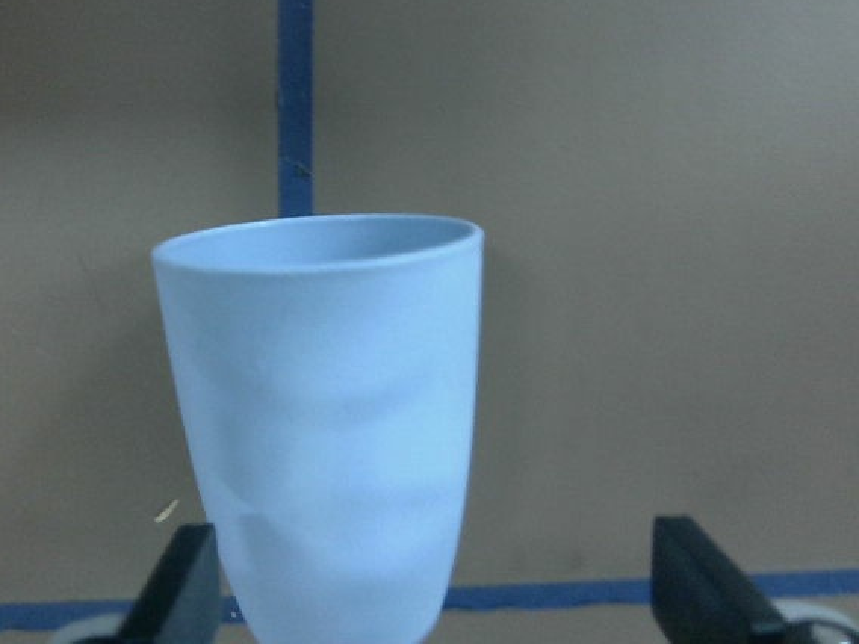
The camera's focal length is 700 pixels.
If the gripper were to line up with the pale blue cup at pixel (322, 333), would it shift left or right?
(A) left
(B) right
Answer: A
